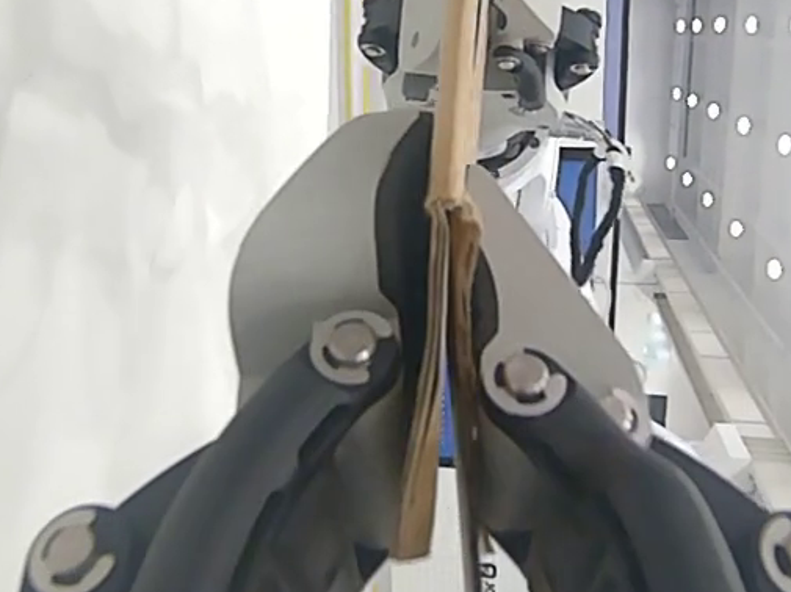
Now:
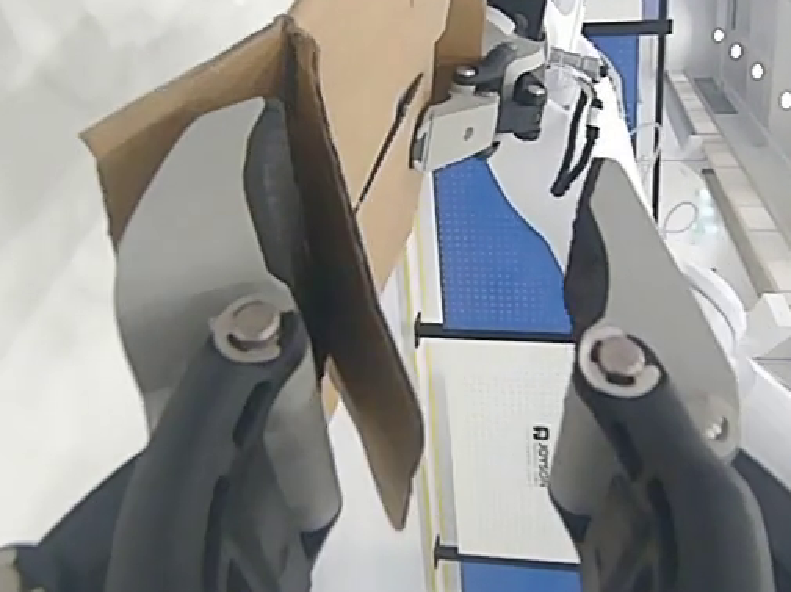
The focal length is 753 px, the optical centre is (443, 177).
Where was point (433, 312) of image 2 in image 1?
hidden
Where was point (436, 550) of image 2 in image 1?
out of view
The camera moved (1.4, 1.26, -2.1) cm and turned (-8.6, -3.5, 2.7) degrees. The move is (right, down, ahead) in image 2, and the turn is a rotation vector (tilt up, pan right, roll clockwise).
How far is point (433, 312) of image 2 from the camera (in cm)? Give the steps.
Match in image 1: hidden, so can't triangulate
Estimated depth ~ 341.3 cm
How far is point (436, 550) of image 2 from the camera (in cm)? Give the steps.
Match in image 1: out of view, so can't triangulate
Estimated depth ~ 369.0 cm
